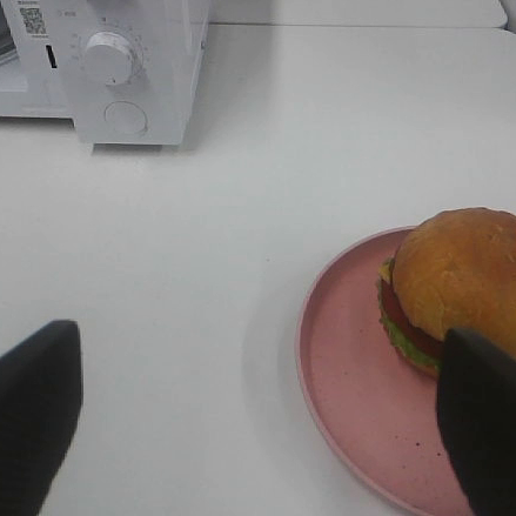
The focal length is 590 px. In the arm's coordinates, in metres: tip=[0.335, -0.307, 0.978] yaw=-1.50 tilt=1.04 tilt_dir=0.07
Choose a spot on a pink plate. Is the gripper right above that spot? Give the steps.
Pink plate: pixel (360, 406)
Where the gripper would land: below the image
Error right in the image ≈ 0.064 m
Error up in the image ≈ 0.079 m
Image right, in the arm's axes = (cos(yaw), sin(yaw)) = (cos(-1.50), sin(-1.50)) = (0.071, -0.997)
Image up, in the arm's axes = (-sin(yaw), cos(yaw)) = (0.997, 0.071)
Move = error right * image right + error up * image up = 0.064 * (0.071, -0.997) + 0.079 * (0.997, 0.071) = (0.083, -0.058) m
New position = tip + move = (0.335, -0.307) + (0.083, -0.058) = (0.418, -0.365) m
Length of the move = sqrt(0.083^2 + (-0.058)^2) = 0.101 m
Lined up (within 0.02 m)? 0.101 >= 0.02, so no
